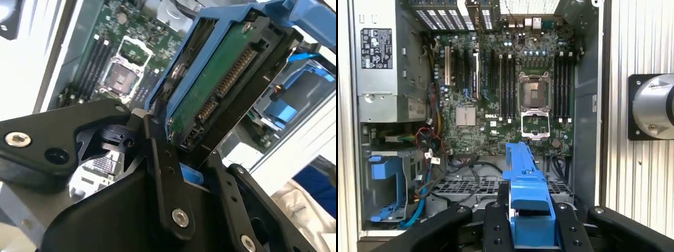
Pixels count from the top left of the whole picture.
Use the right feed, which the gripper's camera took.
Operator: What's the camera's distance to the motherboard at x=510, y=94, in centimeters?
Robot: I'd say 47.4 centimeters.
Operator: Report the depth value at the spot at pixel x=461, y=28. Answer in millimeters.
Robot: It's about 452 millimeters away.
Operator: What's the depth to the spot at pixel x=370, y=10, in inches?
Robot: Depth: 12.7 inches.
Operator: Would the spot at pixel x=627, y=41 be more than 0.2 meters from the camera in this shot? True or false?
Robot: true
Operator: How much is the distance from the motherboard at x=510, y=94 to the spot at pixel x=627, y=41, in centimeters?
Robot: That's roughly 30.9 centimeters.
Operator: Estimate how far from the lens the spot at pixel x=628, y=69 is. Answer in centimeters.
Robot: Looks like 49.5 centimeters.
